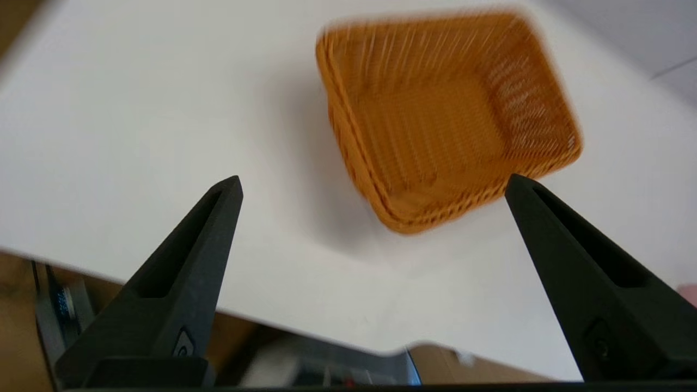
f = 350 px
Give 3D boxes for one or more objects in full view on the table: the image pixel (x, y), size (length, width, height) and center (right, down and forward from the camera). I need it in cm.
- brown wicker basket: [431, 119]; [27.0, 18.2, 8.1]; [10.1, -8.0, 37.0] cm

